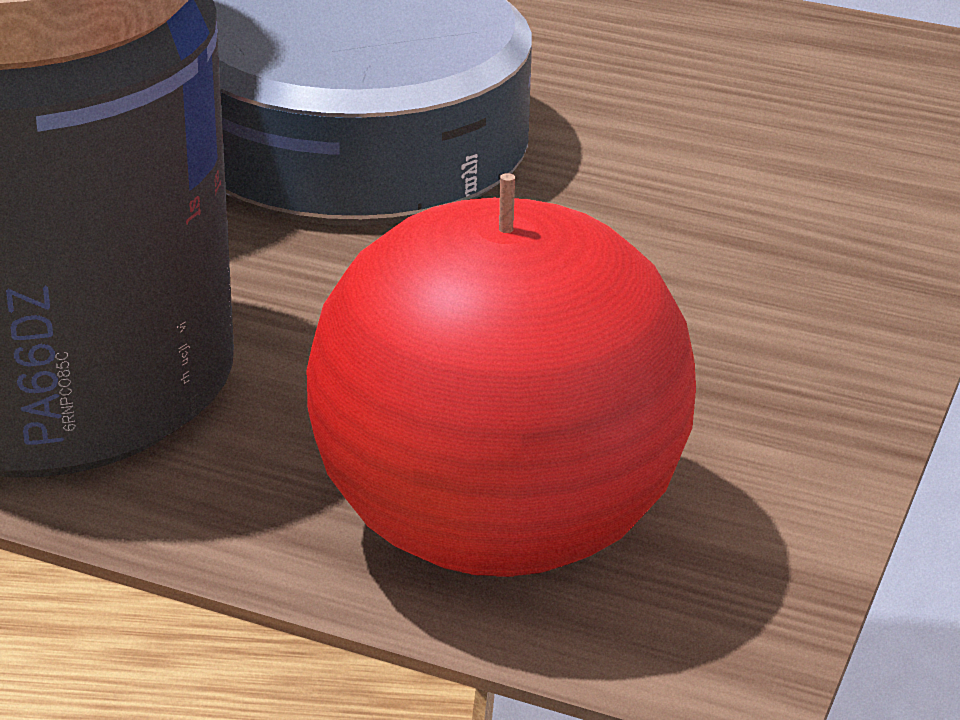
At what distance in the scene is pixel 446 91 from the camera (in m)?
0.474

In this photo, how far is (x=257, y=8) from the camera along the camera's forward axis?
0.505m

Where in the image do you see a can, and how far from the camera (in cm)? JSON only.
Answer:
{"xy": [370, 104], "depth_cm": 46.9}

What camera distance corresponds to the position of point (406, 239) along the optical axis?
362mm

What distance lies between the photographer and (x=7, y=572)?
38.4cm

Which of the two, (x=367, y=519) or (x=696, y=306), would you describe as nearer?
(x=367, y=519)

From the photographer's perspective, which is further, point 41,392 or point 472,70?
point 472,70

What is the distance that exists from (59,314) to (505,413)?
90 mm

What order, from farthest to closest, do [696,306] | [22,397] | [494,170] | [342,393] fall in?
1. [494,170]
2. [696,306]
3. [22,397]
4. [342,393]

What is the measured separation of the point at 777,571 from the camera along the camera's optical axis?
0.384 m

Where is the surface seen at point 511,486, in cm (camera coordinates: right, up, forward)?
(0.5, -2.1, 34.6)

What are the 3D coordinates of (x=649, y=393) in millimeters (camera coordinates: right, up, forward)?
(28, -6, 352)

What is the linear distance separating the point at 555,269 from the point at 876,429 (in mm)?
103

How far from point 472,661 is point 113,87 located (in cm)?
11.7

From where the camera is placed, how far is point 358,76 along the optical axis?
0.475 m

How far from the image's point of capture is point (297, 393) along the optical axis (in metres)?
0.430

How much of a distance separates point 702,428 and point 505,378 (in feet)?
0.298

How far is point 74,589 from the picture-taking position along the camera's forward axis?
1.247 feet
